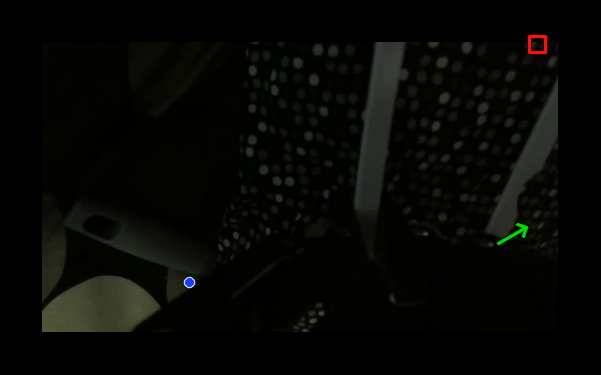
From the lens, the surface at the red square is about 149 mm away.
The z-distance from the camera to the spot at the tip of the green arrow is 201 mm.
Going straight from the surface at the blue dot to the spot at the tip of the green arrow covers 202 mm.
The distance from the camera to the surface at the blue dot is 259 mm.
